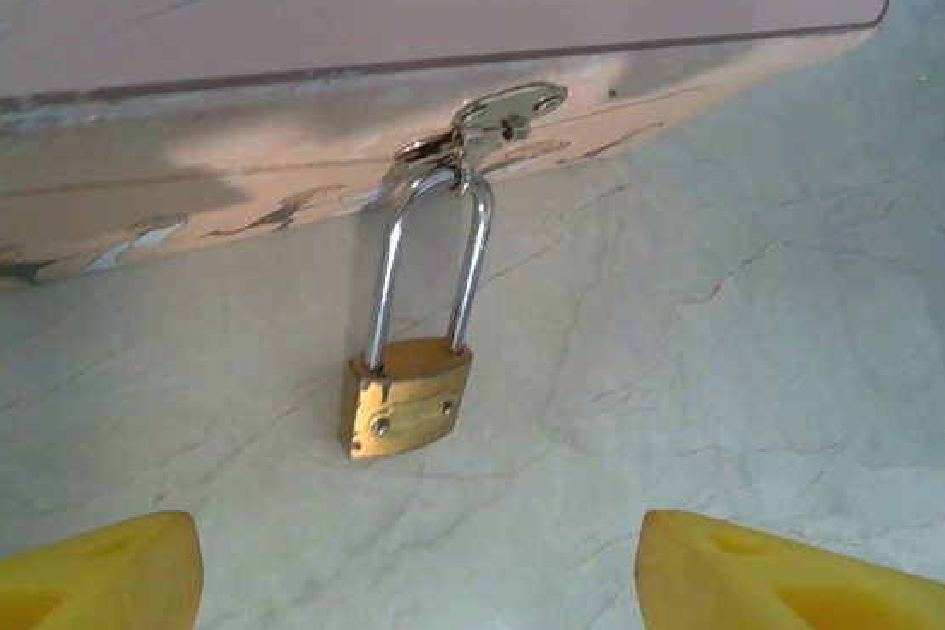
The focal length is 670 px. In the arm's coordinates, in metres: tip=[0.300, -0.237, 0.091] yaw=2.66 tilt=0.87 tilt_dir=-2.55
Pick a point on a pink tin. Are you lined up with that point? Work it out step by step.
Pink tin: at (218, 36)
Where the gripper would land if lowered straight down: (262, 525)
Error right in the picture ≈ -0.036 m
Error up in the picture ≈ 0.059 m
Picture right, in the arm's axes = (cos(yaw), sin(yaw)) = (cos(2.66), sin(2.66)) = (-0.886, 0.463)
Picture up, in the arm's axes = (-sin(yaw), cos(yaw)) = (-0.463, -0.886)
Move = error right × picture right + error up × picture up = -0.036 × (-0.886, 0.463) + 0.059 × (-0.463, -0.886) = (0.005, -0.069) m
New position = tip + move = (0.300, -0.237) + (0.005, -0.069) = (0.305, -0.306) m
Distance to move = √(0.005² + (-0.069)²) = 0.069 m
Lined up (within 0.02 m)? 0.069 ≥ 0.02, so no
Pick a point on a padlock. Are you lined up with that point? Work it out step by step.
Padlock: at (408, 396)
Where the gripper would land if lowered straight down: (262, 525)
Error right in the picture ≈ 0.025 m
Error up in the picture ≈ 0.029 m
Picture right, in the arm's axes = (cos(yaw), sin(yaw)) = (cos(2.66), sin(2.66)) = (-0.886, 0.463)
Picture up, in the arm's axes = (-sin(yaw), cos(yaw)) = (-0.463, -0.886)
Move = error right × picture right + error up × picture up = 0.025 × (-0.886, 0.463) + 0.029 × (-0.463, -0.886) = (-0.036, -0.014) m
New position = tip + move = (0.300, -0.237) + (-0.036, -0.014) = (0.264, -0.251) m
Distance to move = √((-0.036)² + (-0.014)²) = 0.039 m
Lined up (within 0.02 m)? 0.039 ≥ 0.02, so no
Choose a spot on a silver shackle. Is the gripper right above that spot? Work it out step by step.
Silver shackle: at (428, 267)
Where the gripper would land if lowered straight down: (262, 525)
Error right in the picture ≈ 0.042 m
Error up in the picture ≈ 0.067 m
Picture right, in the arm's axes = (cos(yaw), sin(yaw)) = (cos(2.66), sin(2.66)) = (-0.886, 0.463)
Picture up, in the arm's axes = (-sin(yaw), cos(yaw)) = (-0.463, -0.886)
Move = error right × picture right + error up × picture up = 0.042 × (-0.886, 0.463) + 0.067 × (-0.463, -0.886) = (-0.068, -0.040) m
New position = tip + move = (0.300, -0.237) + (-0.068, -0.040) = (0.232, -0.277) m
Distance to move = √((-0.068)² + (-0.040)²) = 0.079 m
Lined up (within 0.02 m)? 0.079 ≥ 0.02, so no
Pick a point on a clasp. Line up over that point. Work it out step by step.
Clasp: at (490, 112)
Where the gripper would land if lowered straight down: (262, 525)
Error right in the picture ≈ 0.013 m
Error up in the picture ≈ 0.071 m
Picture right, in the arm's axes = (cos(yaw), sin(yaw)) = (cos(2.66), sin(2.66)) = (-0.886, 0.463)
Picture up, in the arm's axes = (-sin(yaw), cos(yaw)) = (-0.463, -0.886)
Move = error right × picture right + error up × picture up = 0.013 × (-0.886, 0.463) + 0.071 × (-0.463, -0.886) = (-0.044, -0.057) m
New position = tip + move = (0.300, -0.237) + (-0.044, -0.057) = (0.256, -0.294) m
Distance to move = √((-0.044)² + (-0.057)²) = 0.072 m
Lined up to begin with (within 0.02 m)? 0.072 ≥ 0.02, so no
